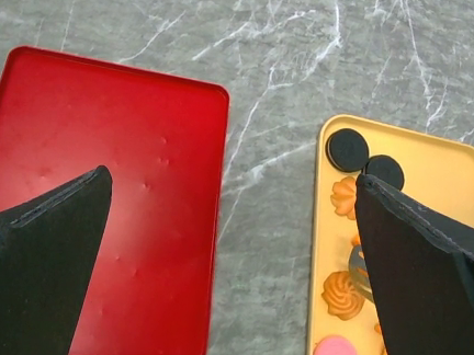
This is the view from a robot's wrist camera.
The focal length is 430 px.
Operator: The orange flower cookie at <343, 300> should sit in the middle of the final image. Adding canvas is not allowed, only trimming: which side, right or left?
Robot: left
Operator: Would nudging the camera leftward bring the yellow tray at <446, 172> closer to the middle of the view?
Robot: no
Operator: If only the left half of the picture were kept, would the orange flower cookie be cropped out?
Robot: yes
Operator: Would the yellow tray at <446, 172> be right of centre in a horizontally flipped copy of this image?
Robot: no
